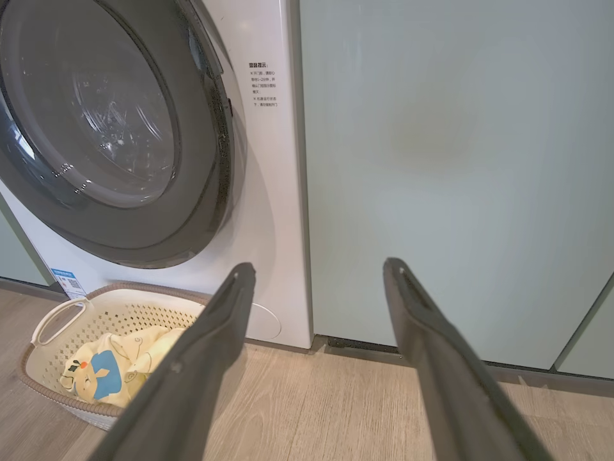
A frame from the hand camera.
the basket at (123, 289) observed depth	63.3 cm
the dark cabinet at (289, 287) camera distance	dark cabinet not visible
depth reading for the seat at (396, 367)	can't see any seat
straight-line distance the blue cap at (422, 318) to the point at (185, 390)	not in frame
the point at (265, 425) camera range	53.4 cm
